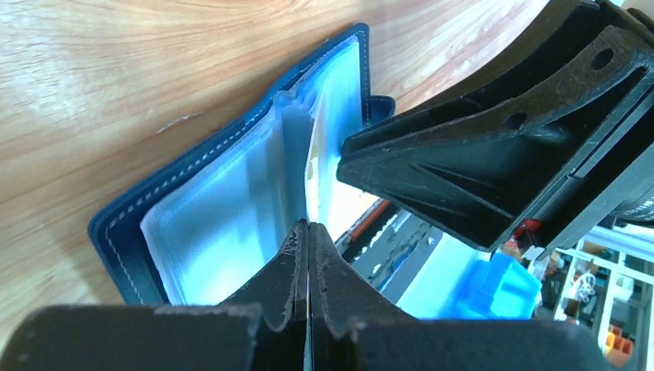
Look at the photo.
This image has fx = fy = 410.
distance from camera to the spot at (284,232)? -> 19.1 cm.
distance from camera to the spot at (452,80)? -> 34.7 cm.
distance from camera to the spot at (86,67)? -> 10.3 cm.
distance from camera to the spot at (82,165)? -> 11.0 cm.
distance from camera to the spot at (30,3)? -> 8.9 cm.
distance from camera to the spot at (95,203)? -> 11.7 cm.
